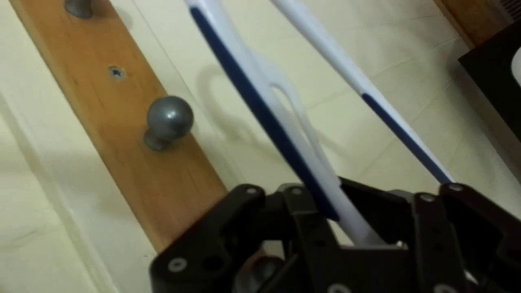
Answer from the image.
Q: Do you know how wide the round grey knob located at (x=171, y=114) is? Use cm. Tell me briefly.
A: Close to 1.9 centimeters.
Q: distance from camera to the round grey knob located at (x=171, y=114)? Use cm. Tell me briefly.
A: Its depth is about 12.7 centimeters.
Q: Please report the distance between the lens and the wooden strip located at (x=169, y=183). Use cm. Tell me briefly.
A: Close to 14.3 centimeters.
